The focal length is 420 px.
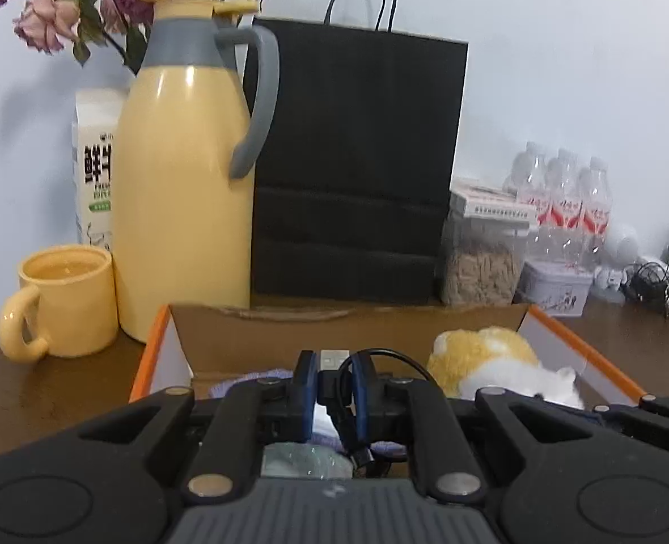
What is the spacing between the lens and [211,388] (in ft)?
1.019

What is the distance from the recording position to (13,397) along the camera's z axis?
0.849 ft

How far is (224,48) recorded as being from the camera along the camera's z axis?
1.029 ft

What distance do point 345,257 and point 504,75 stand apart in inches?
14.21

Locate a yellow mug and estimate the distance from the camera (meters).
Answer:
(64, 299), 0.306 meters

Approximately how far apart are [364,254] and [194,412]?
0.421 m

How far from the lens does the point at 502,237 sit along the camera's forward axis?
0.488 metres

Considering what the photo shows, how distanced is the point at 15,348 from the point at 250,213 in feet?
0.799

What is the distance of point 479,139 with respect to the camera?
0.575m

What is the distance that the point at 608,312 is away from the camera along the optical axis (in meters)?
0.559

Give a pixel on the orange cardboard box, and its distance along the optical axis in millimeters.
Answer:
[152,361], 233 millimeters

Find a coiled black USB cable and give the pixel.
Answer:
(339, 409)

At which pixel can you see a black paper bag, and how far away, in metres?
(356,163), 0.472 metres

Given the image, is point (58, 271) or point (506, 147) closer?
point (58, 271)

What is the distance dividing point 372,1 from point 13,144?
60.2 centimetres

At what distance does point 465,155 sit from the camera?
0.584 meters

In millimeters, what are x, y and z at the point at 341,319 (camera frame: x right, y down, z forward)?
(6, 38, 336)

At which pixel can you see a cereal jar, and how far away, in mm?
(486, 253), 502 mm

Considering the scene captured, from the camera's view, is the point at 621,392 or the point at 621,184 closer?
the point at 621,392

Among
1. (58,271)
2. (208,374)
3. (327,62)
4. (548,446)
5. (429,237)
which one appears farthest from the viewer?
(429,237)

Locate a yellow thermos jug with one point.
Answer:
[186,174]

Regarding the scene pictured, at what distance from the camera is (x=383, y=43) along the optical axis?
0.426 metres

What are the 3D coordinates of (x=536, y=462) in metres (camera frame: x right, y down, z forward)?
(0.035, 0.033, 0.062)
